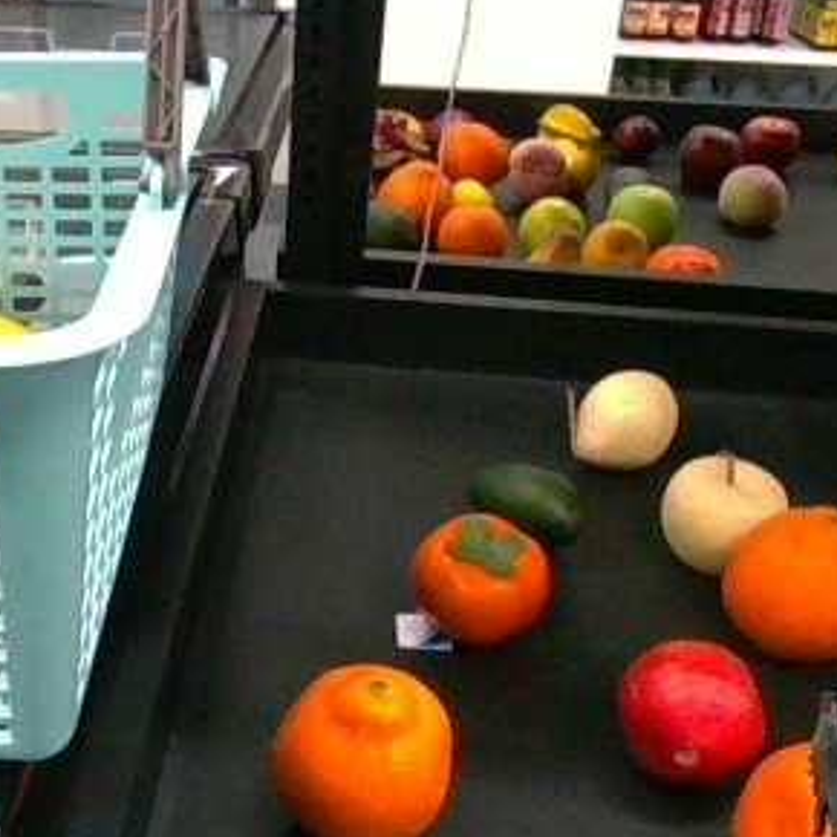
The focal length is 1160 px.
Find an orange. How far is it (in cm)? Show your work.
Position in the image: (362, 760)
Endpoints: (269, 759), (454, 759)
Apparent size = 454 - 269 = 185 px
Physical size ≈ 8.9 cm
Distance from the camera = focal length × physical size / apparent size = 1160 × 8.9 / 185 = 55.8 cm
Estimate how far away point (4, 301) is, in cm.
64.6
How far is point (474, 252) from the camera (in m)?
1.072
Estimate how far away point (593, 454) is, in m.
0.859
